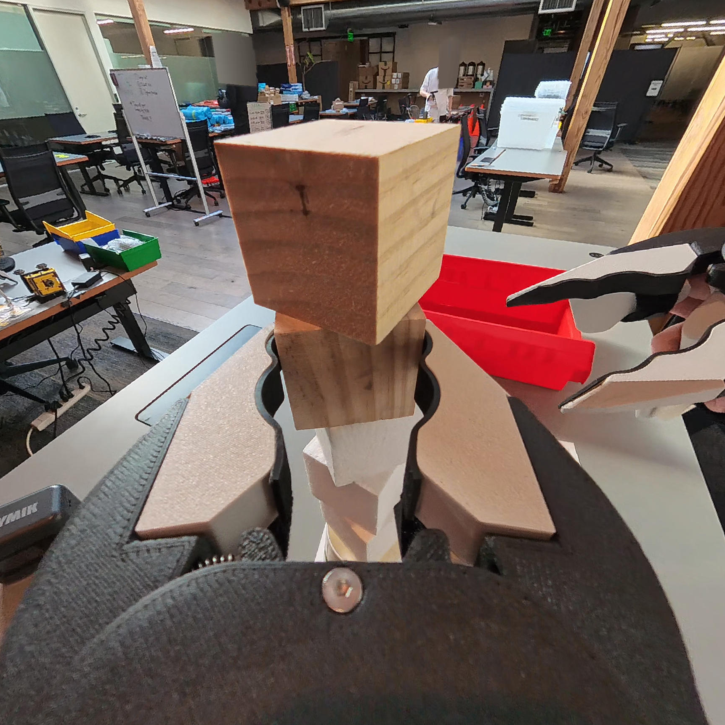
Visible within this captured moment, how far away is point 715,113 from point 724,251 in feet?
3.448

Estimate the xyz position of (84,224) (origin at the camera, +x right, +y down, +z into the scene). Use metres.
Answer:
(-1.557, -0.772, 1.821)

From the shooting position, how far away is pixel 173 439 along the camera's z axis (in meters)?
0.079

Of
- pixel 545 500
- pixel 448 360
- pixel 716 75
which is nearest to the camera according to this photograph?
pixel 545 500

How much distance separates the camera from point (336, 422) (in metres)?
0.141

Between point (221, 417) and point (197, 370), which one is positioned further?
point (197, 370)

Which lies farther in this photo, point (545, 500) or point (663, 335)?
point (663, 335)

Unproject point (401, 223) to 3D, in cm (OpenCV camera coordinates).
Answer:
(1.0, -3.6, 8.6)

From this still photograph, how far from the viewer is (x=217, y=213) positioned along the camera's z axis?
4215mm

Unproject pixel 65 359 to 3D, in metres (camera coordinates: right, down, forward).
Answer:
(-1.788, -0.021, 1.976)

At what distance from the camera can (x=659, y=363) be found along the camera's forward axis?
17.1 centimetres

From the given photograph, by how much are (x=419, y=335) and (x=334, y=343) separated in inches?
1.17

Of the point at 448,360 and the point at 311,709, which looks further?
the point at 448,360

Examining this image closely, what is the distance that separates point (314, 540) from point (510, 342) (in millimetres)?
356

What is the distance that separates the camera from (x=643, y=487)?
1.318 feet

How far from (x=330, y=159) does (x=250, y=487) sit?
0.071 meters

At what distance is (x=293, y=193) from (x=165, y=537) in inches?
3.08

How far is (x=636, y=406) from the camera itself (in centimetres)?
17.6

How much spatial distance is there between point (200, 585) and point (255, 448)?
0.030 meters

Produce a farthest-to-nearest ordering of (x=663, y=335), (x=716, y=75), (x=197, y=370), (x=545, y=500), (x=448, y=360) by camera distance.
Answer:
(x=716, y=75) > (x=197, y=370) > (x=663, y=335) > (x=448, y=360) > (x=545, y=500)

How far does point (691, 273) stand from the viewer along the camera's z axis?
212mm

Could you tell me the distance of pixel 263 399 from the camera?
0.310ft

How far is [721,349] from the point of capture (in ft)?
0.545
